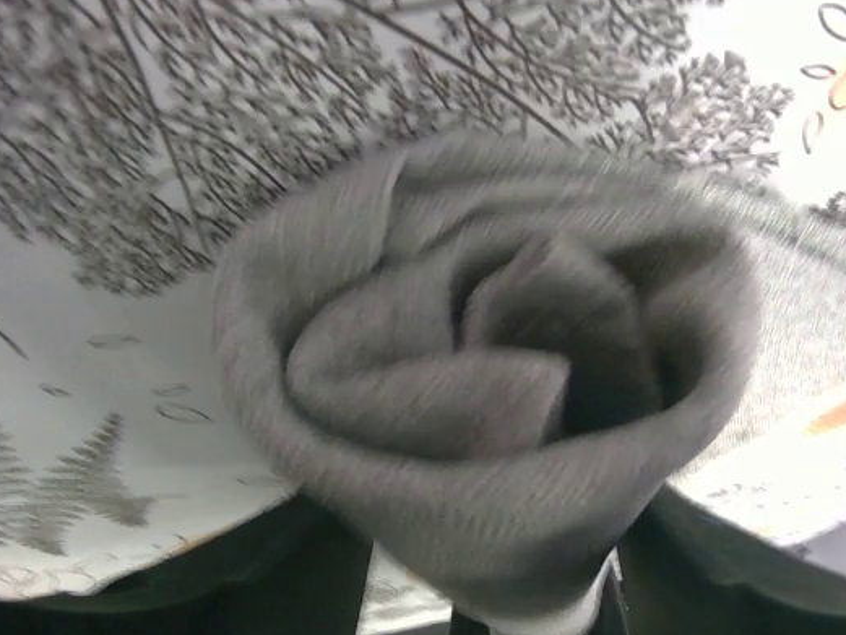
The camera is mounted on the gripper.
<question>Give me the fingertip distance to the soft grey cloth napkin at [483, 336]. [inches] Just the number.</question>
<answer>2.5</answer>
